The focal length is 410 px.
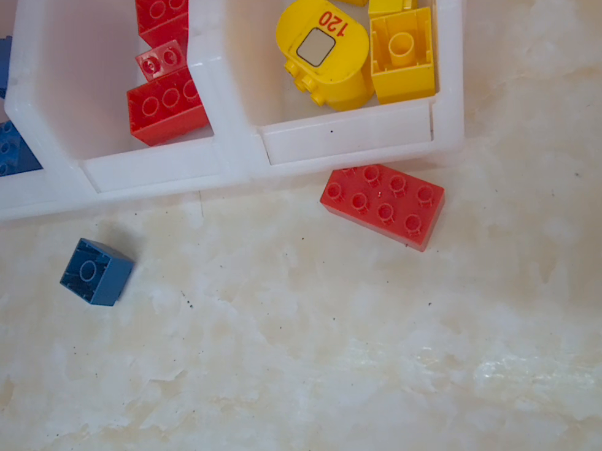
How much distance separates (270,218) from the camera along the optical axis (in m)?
0.272

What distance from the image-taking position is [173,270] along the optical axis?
0.287 m

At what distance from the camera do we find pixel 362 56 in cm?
23.5

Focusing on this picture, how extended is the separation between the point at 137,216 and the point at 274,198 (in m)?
0.107

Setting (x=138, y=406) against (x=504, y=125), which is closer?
(x=504, y=125)

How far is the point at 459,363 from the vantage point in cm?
21.1

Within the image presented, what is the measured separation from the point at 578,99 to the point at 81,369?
0.352 m

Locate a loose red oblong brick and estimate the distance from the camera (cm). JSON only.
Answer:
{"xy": [384, 208], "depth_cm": 22.6}

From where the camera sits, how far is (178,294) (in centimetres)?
28.1

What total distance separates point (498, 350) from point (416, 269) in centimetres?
5.9

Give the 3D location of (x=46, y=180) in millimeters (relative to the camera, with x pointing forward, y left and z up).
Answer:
(282, 163, 26)

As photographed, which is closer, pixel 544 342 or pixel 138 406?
pixel 544 342

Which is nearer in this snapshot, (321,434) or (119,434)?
(321,434)

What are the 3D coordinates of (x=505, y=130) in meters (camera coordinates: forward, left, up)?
(0.233, -0.118, 0.050)

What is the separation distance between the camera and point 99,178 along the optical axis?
0.272m

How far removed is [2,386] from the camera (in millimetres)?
311

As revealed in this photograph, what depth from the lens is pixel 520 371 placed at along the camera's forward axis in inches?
7.90

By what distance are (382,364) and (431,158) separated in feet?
0.381
